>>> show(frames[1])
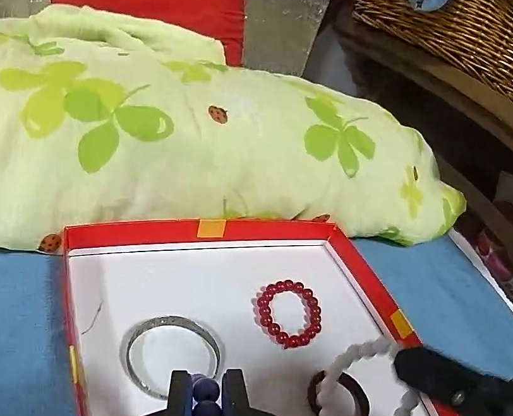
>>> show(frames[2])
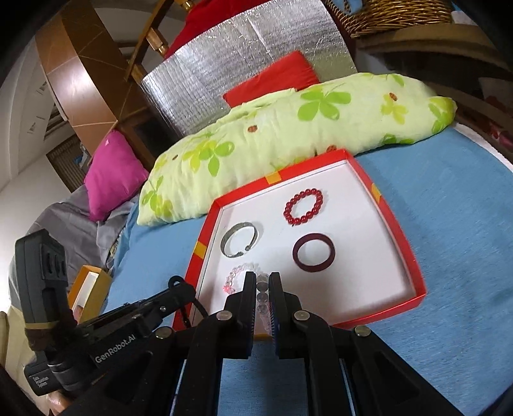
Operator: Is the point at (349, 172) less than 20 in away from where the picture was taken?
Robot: Yes
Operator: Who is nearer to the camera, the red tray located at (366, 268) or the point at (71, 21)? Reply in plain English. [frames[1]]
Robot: the red tray located at (366, 268)
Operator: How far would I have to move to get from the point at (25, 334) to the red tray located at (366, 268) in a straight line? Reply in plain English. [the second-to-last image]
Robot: Estimated: 12 in.
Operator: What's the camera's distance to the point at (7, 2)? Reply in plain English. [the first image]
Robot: Roughly 25 in.
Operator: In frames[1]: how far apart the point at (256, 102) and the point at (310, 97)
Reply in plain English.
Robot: roughly 3 in
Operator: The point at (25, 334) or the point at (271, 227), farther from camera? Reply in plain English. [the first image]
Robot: The point at (271, 227), I'd say.
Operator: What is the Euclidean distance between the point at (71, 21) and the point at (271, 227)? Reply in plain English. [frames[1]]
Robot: They're about 20 in apart.
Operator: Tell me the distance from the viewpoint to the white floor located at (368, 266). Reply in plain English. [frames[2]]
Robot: It's 7 in away.
